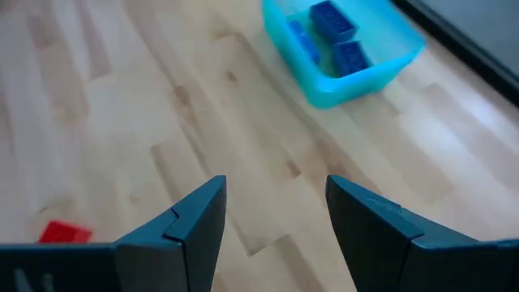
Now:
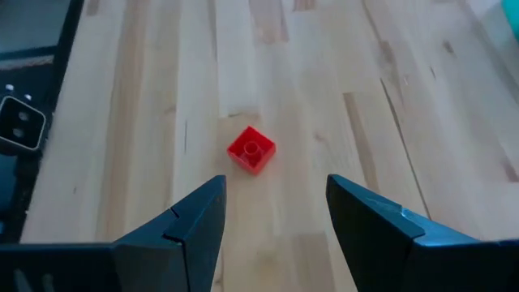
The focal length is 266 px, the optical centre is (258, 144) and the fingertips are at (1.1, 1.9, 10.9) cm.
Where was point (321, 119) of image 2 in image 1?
[133, 180]
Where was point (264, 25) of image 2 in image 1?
[64, 103]
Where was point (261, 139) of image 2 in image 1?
[66, 229]
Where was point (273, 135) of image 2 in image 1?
[89, 214]
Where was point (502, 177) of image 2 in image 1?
[288, 175]
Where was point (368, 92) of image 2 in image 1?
[171, 139]
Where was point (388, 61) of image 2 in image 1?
[184, 103]
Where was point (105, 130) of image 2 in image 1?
out of view
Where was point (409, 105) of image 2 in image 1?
[208, 139]
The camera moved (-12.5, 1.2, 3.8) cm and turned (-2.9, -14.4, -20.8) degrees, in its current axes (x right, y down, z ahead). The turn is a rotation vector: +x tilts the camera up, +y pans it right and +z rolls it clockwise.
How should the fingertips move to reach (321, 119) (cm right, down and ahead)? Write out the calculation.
Match in image 1: (133, 180)
Lens distortion: small
Without the rotation = (133, 180) rotated by (2.9, 14.4, 20.8) degrees = (204, 133)
Parallax in x = 204 - 321 = -117 px
Pixels from centre = 204 - 258 = -54 px
Depth = (focal length * move right - pixels from centre * move ahead) / parallax = (266 * (-12.5) - (-54) * 3.8) / (-117) = (-3325 - (-205.2)) / (-117) = -3119.8 / (-117) = 26.7 cm
Right of the camera = (x - centre x) * depth / focal length = (321 - 258) * 26.7 / 266 = 6.3 cm
Down from the camera = (y - centre y) * depth / focal length = (119 - 144) * 26.7 / 266 = -2.5 cm
From the fingertips = (right, down, depth) - fingertips = (6.3, -2.5, 26.7) - (1.1, 1.9, 10.9) = (5.2, -4.4, 15.8) cm
Between the fingers? no
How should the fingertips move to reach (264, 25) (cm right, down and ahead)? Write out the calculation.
Match in image 1: (64, 103)
Lens distortion: small
Without the rotation = (64, 103) rotated by (2.9, 14.4, 20.8) degrees = (174, 47)
Parallax in x = 174 - 264 = -90 px
Pixels from centre = 174 - 258 = -84 px
Depth = (focal length * move right - pixels from centre * move ahead) / parallax = (266 * (-12.5) - (-84) * 3.8) / (-90) = (-3325 - (-319.2)) / (-90) = -3005.8 / (-90) = 33.4 cm
Right of the camera = (x - centre x) * depth / focal length = (264 - 258) * 33.4 / 266 = 0.8 cm
Down from the camera = (y - centre y) * depth / focal length = (25 - 144) * 33.4 / 266 = -14.9 cm
From the fingertips = (right, down, depth) - fingertips = (0.8, -14.9, 33.4) - (1.1, 1.9, 10.9) = (-0.3, -16.8, 22.5) cm
Between the fingers? no
